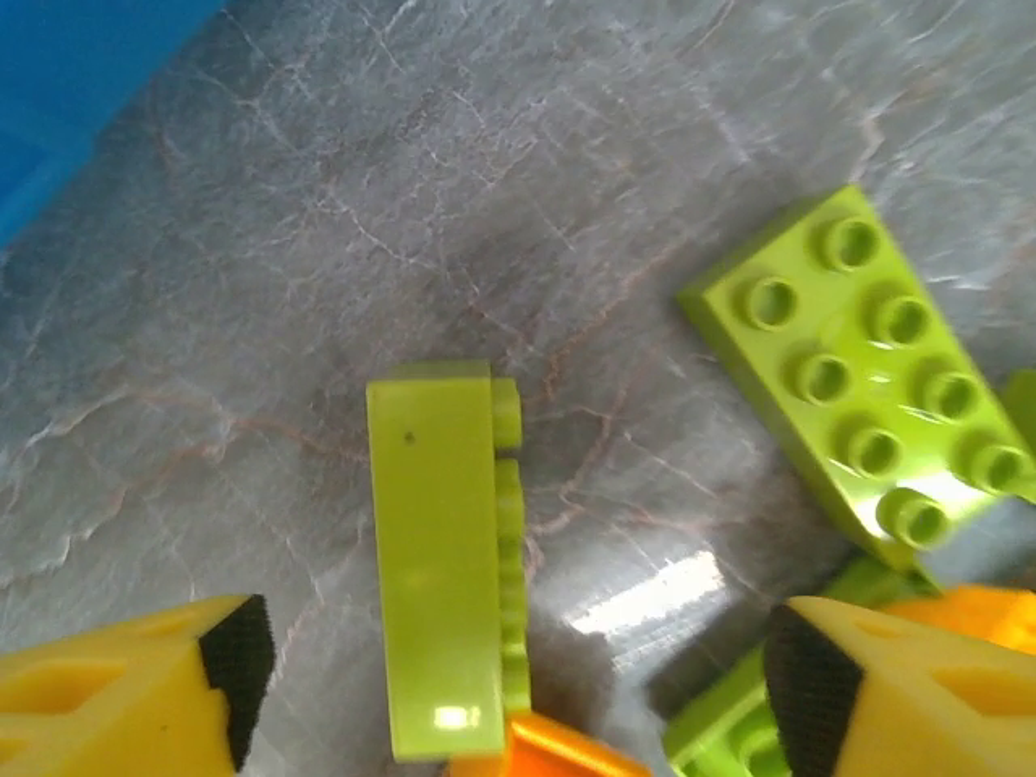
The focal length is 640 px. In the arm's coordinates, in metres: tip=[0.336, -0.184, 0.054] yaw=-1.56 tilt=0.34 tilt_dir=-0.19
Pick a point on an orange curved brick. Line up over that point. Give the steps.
Orange curved brick: at (544, 748)
Going straight down, the gripper lands at: (514, 595)
Gap right in the picture ≈ 0.006 m
Gap up in the picture ≈ -0.033 m
Picture right, in the arm's axes = (cos(yaw), sin(yaw)) = (cos(-1.56), sin(-1.56)) = (0.011, -1.000)
Picture up, in the arm's axes = (-sin(yaw), cos(yaw)) = (1.000, 0.011)
Move = gap right × picture right + gap up × picture up = 0.006 × (0.011, -1.000) + (-0.033) × (1.000, 0.011) = (-0.033, -0.006) m
Goal = tip + move = (0.336, -0.184) + (-0.033, -0.006) = (0.303, -0.190) m
Distance to move = √((-0.033)² + (-0.006)²) = 0.034 m
Already lined up (within 0.02 m)? 0.034 ≥ 0.02, so no
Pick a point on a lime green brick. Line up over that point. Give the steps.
Lime green brick: at (826, 327)
Going straight down, the gripper lands at: (514, 595)
Gap right in the picture ≈ 0.055 m
Gap up in the picture ≈ 0.042 m
Picture right, in the arm's axes = (cos(yaw), sin(yaw)) = (cos(-1.56), sin(-1.56)) = (0.011, -1.000)
Picture up, in the arm's axes = (-sin(yaw), cos(yaw)) = (1.000, 0.011)
Move = gap right × picture right + gap up × picture up = 0.055 × (0.011, -1.000) + 0.042 × (1.000, 0.011) = (0.043, -0.055) m
Goal = tip + move = (0.336, -0.184) + (0.043, -0.055) = (0.379, -0.239) m
Distance to move = √(0.043² + (-0.055)²) = 0.070 m
Already lined up (within 0.02 m)? 0.070 ≥ 0.02, so no
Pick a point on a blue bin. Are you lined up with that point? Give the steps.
Blue bin: at (76, 57)
Going straight down, the gripper lands at: (514, 595)
Gap right in the picture ≈ -0.055 m
Gap up in the picture ≈ 0.081 m
Picture right, in the arm's axes = (cos(yaw), sin(yaw)) = (cos(-1.56), sin(-1.56)) = (0.011, -1.000)
Picture up, in the arm's axes = (-sin(yaw), cos(yaw)) = (1.000, 0.011)
Move = gap right × picture right + gap up × picture up = -0.055 × (0.011, -1.000) + 0.081 × (1.000, 0.011) = (0.080, 0.056) m
Goal = tip + move = (0.336, -0.184) + (0.080, 0.056) = (0.416, -0.128) m
Distance to move = √(0.080² + 0.056²) = 0.098 m
Lined up (within 0.02 m)? 0.098 ≥ 0.02, so no
